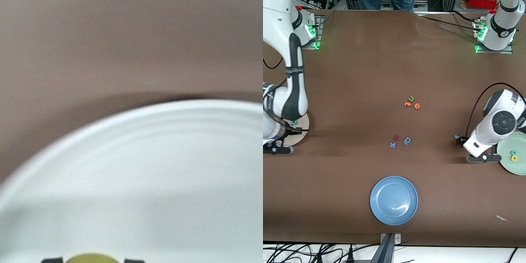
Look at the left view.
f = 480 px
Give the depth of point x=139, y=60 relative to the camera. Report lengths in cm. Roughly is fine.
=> 19
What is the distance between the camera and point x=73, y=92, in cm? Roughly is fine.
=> 19
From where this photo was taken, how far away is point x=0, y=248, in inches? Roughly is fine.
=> 8
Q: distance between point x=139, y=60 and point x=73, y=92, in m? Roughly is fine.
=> 0.03
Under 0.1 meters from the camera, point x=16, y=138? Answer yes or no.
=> No.
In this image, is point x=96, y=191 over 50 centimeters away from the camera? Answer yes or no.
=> No.
